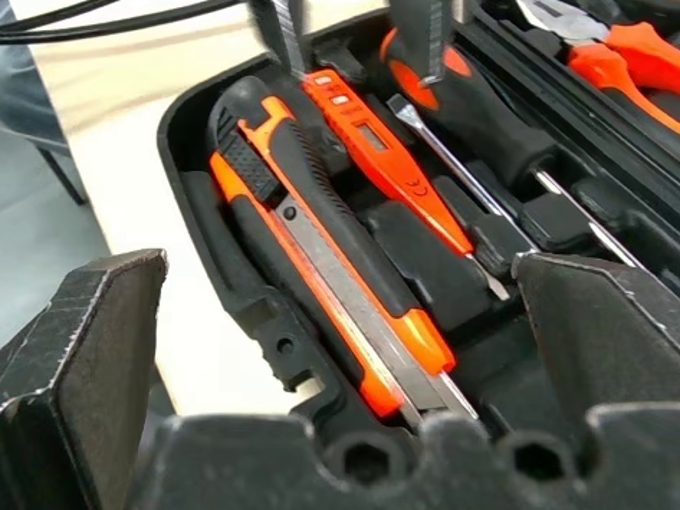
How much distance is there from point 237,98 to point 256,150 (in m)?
0.025

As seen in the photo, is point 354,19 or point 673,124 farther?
point 354,19

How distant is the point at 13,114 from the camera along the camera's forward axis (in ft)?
2.777

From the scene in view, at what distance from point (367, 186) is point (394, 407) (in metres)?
0.093

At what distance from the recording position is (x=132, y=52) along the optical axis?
0.289m

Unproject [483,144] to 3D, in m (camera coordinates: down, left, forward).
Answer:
(-0.042, -0.054, 0.218)

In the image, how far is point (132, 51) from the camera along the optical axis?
290 millimetres

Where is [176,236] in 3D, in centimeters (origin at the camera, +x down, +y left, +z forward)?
(-0.7, 6.4, 22.2)

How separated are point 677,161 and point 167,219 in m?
0.187

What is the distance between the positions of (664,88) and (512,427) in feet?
0.514

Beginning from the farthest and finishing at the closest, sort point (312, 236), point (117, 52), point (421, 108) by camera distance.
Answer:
point (117, 52)
point (421, 108)
point (312, 236)

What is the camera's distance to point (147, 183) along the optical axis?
240mm

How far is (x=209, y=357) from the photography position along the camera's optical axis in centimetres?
19.3

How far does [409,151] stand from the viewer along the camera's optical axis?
0.229 meters

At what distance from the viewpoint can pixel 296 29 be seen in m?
0.139

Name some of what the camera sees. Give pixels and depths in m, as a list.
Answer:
- small orange tester pen (377,161): 0.214 m
- utility knife (331,275): 0.188 m

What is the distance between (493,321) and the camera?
18.7 centimetres

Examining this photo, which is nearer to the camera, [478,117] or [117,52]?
[478,117]
